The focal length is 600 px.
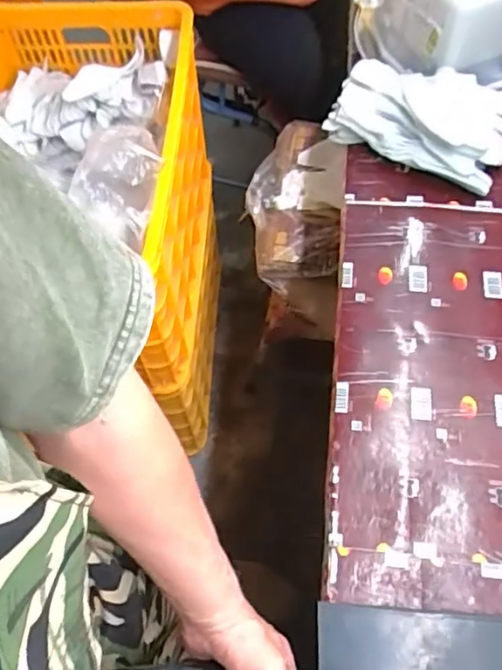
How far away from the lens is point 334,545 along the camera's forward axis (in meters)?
0.609

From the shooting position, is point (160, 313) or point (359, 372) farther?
point (160, 313)

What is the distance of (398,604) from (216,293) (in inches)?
48.33

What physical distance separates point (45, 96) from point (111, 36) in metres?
0.175

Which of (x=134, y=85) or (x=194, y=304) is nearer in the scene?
(x=134, y=85)

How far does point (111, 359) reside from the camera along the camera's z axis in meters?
0.360

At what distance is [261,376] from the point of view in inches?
58.48

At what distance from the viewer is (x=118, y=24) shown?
1179 mm

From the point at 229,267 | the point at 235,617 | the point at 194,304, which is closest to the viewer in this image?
the point at 235,617

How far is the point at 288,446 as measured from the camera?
137.6cm

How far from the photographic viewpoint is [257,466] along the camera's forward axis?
1.400 meters

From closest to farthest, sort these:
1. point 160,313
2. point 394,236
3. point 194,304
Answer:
1. point 394,236
2. point 160,313
3. point 194,304

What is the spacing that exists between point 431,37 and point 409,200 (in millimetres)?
255

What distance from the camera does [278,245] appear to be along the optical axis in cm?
105.4

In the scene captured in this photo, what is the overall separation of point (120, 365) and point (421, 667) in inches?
15.90

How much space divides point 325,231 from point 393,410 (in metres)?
0.456

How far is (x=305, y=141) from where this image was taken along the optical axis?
121.0 cm

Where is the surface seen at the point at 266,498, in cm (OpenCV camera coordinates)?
(3.6, 38.0, 137.7)

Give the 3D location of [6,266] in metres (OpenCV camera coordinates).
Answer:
(-0.106, -0.030, 0.258)

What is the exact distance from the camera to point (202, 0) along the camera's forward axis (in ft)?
4.621

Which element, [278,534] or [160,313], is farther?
[278,534]

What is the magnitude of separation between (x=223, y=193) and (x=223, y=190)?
14 millimetres

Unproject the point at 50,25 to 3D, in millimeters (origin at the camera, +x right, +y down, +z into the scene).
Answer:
(-390, -599, 1165)
